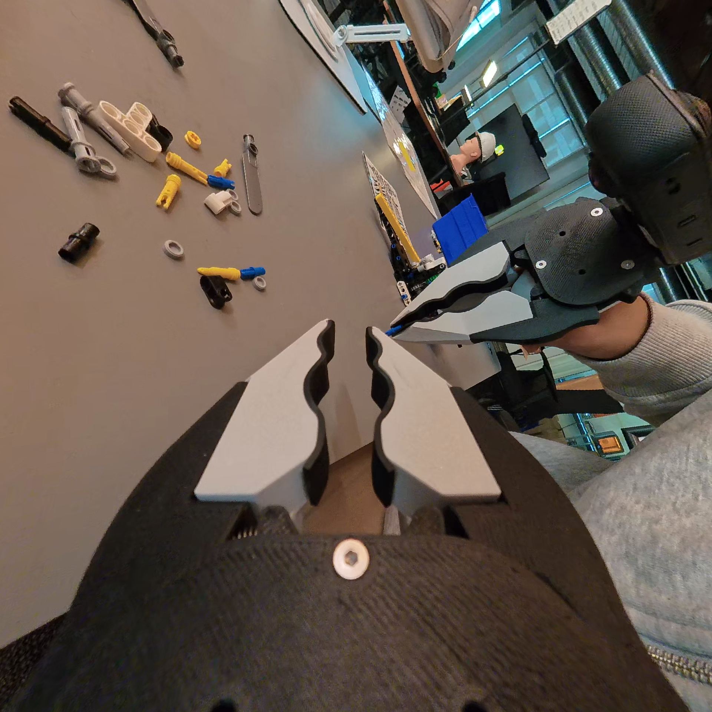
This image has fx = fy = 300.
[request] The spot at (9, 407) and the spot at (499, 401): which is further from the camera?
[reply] the spot at (499, 401)
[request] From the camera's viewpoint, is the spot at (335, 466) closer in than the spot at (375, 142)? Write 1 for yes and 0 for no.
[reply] 1
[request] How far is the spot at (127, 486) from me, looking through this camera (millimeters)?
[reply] around 94 mm
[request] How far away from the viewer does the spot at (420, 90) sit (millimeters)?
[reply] around 2191 mm
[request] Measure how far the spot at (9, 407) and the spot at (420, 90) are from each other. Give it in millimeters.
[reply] around 2938 mm
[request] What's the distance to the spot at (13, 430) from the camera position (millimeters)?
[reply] around 79 mm
